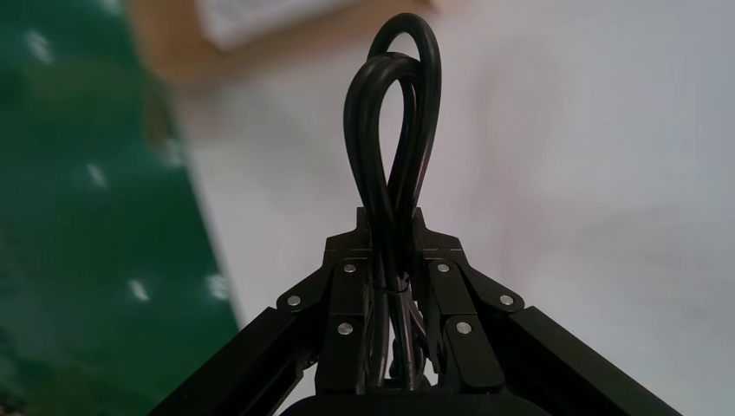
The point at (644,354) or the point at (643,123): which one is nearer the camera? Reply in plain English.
The nearer one is the point at (643,123).
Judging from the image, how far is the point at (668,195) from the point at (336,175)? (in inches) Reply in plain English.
Straight line: 7.9 inches.
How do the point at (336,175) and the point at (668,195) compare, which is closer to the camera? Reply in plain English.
Going with the point at (668,195).
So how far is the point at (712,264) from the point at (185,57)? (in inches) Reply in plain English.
Close to 14.6 inches.
